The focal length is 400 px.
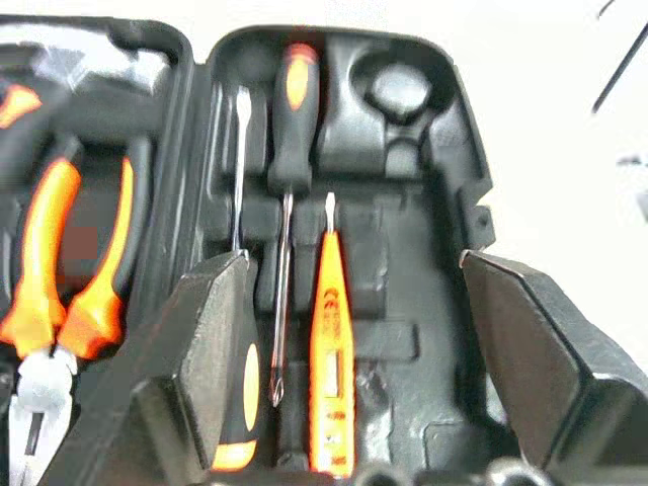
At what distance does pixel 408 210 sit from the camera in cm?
16.6

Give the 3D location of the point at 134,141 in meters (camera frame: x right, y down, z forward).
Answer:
(-0.070, -0.038, 0.149)

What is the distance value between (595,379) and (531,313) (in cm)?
1.5

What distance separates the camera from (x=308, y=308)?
0.444 ft

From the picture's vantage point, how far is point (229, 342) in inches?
4.29

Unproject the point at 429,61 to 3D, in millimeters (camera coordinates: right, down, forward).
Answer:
(52, -88, 190)

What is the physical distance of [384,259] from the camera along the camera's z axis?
5.68 inches

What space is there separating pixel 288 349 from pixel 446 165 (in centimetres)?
9.9

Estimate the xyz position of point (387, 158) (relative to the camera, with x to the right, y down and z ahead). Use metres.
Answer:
(0.028, -0.036, 0.171)

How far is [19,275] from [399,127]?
0.514 ft

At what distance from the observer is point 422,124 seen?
0.601 feet

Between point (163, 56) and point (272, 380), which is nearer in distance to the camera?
point (272, 380)

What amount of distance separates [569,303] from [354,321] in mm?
78

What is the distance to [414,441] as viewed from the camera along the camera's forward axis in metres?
0.12

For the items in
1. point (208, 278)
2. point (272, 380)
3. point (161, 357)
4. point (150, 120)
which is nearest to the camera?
point (161, 357)

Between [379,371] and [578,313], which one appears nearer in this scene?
[578,313]

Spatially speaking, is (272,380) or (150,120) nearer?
(272,380)

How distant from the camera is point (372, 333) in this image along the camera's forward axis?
0.14 metres

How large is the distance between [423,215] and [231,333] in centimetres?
9.5

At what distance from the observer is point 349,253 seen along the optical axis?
0.476ft

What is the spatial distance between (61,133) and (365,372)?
14.3 centimetres

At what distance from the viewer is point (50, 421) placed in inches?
4.16

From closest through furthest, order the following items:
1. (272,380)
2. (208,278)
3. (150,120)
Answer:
(208,278) < (272,380) < (150,120)
